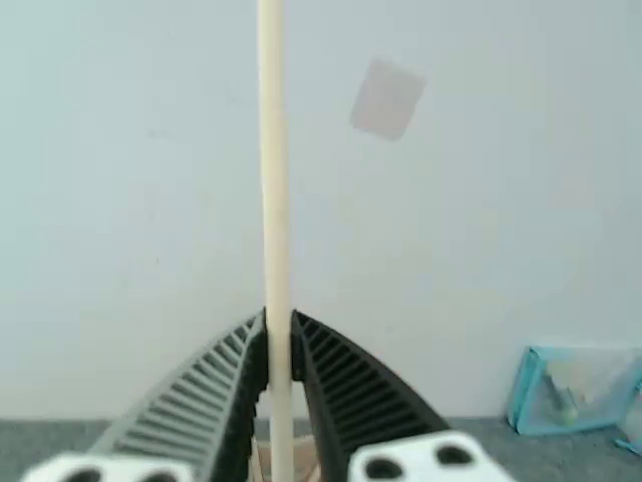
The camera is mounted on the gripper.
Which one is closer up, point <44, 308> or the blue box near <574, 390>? Point <44, 308>
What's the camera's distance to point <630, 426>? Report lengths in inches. 27.0 inches
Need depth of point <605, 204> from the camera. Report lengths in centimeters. 54.6 centimeters
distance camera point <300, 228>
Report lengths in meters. 0.443 meters
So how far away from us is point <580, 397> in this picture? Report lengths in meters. 0.642 meters
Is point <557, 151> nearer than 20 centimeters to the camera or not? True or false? False
